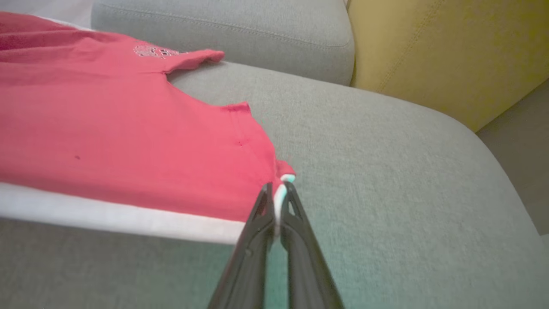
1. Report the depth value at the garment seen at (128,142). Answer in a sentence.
In this image, the depth of the garment seen at (128,142) is roughly 14.8 cm.
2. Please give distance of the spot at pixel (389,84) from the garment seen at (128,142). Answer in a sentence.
A string stretched from the spot at pixel (389,84) to the garment seen at (128,142) would measure 45.0 cm.
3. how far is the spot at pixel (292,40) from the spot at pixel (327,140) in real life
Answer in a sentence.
Going straight from the spot at pixel (327,140) to the spot at pixel (292,40) covers 30.5 cm.
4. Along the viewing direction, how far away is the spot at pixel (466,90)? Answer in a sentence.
In camera coordinates, the spot at pixel (466,90) has a depth of 38.9 cm.
